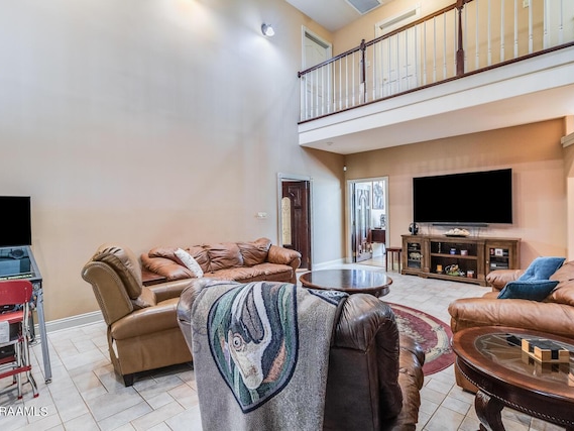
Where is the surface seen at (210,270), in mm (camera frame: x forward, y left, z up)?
(4308, 1118, -791)

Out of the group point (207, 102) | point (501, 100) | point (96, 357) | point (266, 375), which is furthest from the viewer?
point (207, 102)

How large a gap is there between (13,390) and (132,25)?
433 cm

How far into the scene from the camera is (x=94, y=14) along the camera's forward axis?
3700mm

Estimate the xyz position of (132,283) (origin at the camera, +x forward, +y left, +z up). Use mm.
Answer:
(2291, 1203, -526)

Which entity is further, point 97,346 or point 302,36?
point 302,36

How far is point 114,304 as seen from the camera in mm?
2202

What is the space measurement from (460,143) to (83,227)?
6.40 metres

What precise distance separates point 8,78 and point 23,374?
9.83 feet

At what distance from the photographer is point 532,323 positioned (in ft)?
6.02

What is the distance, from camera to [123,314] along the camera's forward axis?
223cm

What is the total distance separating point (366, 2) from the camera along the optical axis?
21.0 feet

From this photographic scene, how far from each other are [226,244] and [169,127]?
6.40 feet

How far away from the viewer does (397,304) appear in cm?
422

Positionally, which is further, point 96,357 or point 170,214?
point 170,214

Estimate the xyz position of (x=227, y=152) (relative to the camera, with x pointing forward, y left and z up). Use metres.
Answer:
(5.10, 1.03, 1.07)

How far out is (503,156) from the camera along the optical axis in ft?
17.6

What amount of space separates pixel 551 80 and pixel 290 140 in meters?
3.97

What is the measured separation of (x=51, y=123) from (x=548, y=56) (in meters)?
5.76

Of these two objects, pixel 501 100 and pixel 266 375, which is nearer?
pixel 266 375

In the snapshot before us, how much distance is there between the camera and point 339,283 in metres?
3.15

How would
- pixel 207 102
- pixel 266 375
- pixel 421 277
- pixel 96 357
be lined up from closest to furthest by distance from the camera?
1. pixel 266 375
2. pixel 96 357
3. pixel 207 102
4. pixel 421 277

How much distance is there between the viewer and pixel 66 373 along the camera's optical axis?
8.08ft
